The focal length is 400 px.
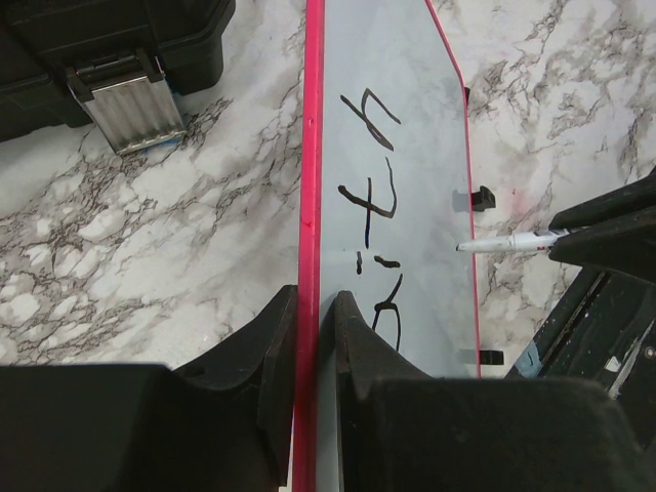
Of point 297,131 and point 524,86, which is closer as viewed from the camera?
point 297,131

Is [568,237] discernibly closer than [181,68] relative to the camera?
Yes

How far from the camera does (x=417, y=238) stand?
236 millimetres

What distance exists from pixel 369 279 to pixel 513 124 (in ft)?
1.150

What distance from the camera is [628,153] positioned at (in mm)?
452

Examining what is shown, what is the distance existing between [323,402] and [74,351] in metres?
0.293

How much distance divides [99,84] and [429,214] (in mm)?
249

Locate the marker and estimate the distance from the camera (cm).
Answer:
(508,244), 20.9 cm

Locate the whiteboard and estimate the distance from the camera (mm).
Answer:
[411, 154], 238 mm

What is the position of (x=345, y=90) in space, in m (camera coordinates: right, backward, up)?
(0.006, -0.168, 0.067)

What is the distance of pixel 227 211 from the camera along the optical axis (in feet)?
1.201

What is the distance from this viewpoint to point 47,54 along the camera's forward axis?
9.90 inches

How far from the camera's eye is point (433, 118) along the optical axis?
286 millimetres

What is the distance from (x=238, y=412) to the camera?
5.5 centimetres

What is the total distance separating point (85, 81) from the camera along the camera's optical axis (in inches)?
10.86

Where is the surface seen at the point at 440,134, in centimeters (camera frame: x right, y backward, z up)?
(8.2, -30.0, 8.7)

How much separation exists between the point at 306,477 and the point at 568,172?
443mm

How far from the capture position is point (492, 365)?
37.8 cm

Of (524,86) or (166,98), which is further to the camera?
(524,86)
